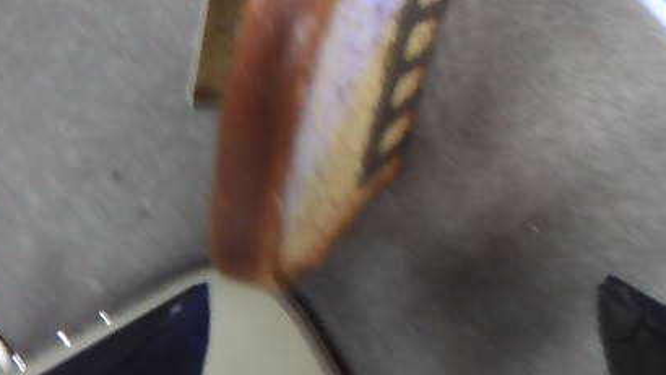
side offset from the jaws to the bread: left 15 millimetres
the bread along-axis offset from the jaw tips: 66 millimetres
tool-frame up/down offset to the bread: up 43 millimetres
